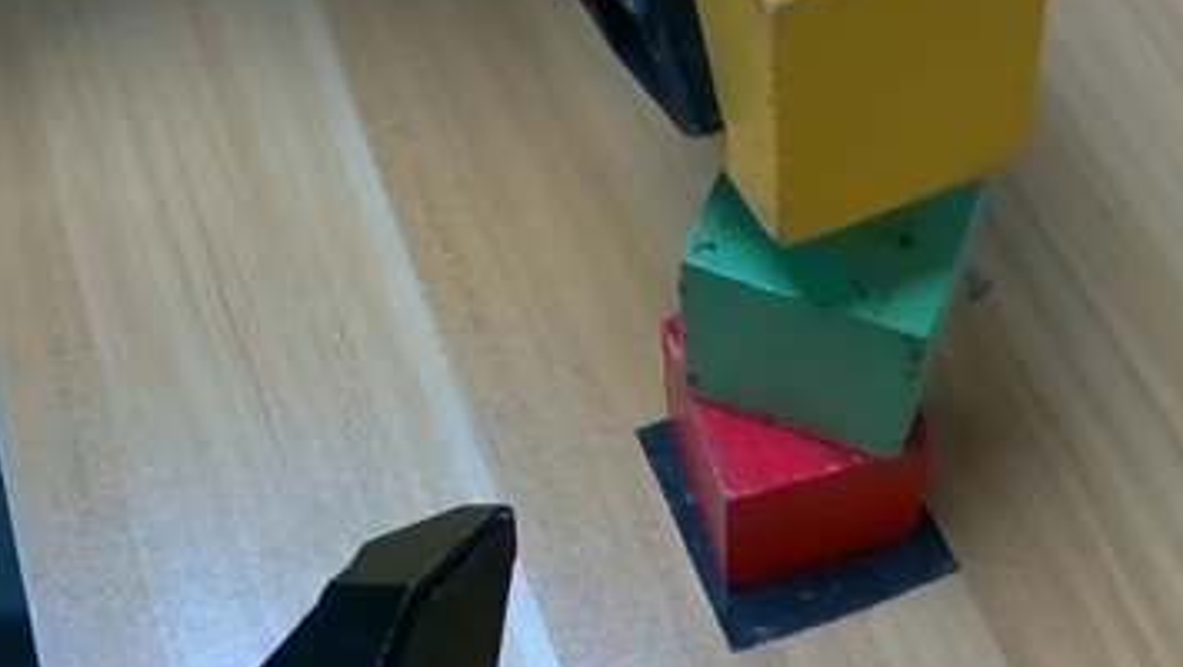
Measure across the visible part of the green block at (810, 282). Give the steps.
Real size ≈ 4.0 cm
Edge pixels: (691, 244), (942, 324)
Apparent size = √((942 − 691)² + (324 − 244)²) = 263 px
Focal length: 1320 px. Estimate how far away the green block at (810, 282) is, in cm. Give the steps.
Depth = focal length × real size / apparent size = 1320 × 4.0 / 263 = 20.1 cm
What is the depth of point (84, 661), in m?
0.25
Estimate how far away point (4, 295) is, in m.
0.29
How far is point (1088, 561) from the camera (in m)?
0.27
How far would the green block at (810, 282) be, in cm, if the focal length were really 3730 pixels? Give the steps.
Depth = focal length × real size / apparent size = 3730 × 4.0 / 263 = 56.7 cm
